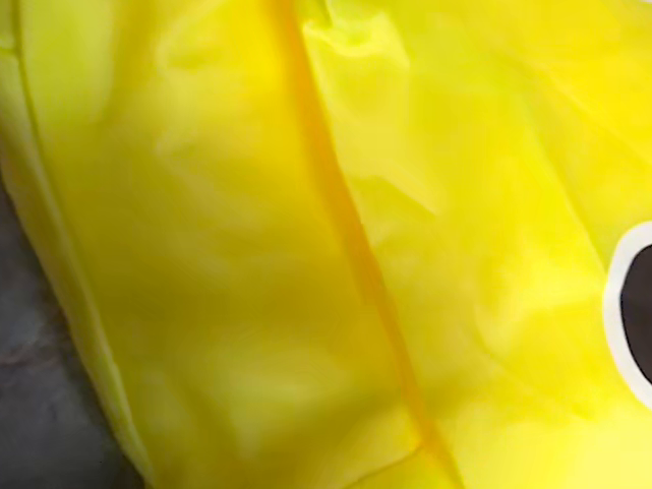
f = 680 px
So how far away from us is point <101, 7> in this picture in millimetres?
93mm
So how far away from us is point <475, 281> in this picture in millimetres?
129mm
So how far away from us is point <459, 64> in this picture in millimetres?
126mm
